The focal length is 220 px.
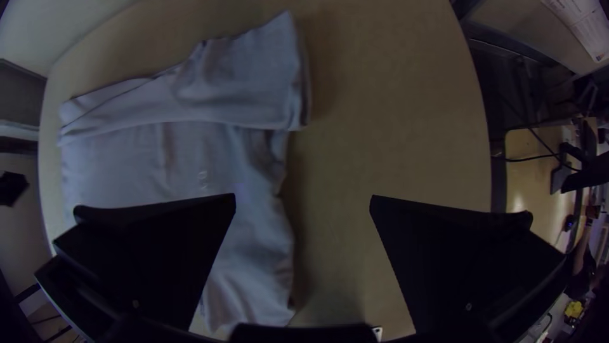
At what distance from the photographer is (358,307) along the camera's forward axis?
248mm

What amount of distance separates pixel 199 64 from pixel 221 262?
275mm

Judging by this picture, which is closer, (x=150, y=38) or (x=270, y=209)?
(x=270, y=209)

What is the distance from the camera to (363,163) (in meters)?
0.266

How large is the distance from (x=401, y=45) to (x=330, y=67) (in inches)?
4.66

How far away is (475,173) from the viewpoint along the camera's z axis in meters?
0.260

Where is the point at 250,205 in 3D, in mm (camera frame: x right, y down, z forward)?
(-65, 76, 260)

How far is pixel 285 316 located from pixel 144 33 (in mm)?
535

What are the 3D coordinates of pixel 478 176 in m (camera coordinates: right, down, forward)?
(0.276, 0.049, 0.260)

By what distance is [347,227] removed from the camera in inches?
10.20

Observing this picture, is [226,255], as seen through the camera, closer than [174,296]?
No

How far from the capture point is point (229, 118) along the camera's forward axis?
25.1 centimetres

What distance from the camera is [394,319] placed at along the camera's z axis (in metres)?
0.244

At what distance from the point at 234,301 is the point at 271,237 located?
0.422ft

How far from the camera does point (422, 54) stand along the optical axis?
27.6 centimetres

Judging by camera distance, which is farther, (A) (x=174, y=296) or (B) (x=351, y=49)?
(B) (x=351, y=49)

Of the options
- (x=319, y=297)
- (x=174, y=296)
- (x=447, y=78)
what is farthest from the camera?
(x=447, y=78)

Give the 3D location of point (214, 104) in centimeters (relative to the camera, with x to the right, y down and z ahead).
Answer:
(-11.2, -5.1, 25.4)

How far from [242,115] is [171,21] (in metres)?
0.249

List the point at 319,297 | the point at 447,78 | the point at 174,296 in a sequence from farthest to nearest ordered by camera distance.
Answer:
the point at 447,78 > the point at 319,297 > the point at 174,296

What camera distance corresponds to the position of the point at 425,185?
0.857 ft

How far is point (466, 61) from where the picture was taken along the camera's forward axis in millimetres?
274

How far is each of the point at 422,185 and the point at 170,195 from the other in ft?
1.155
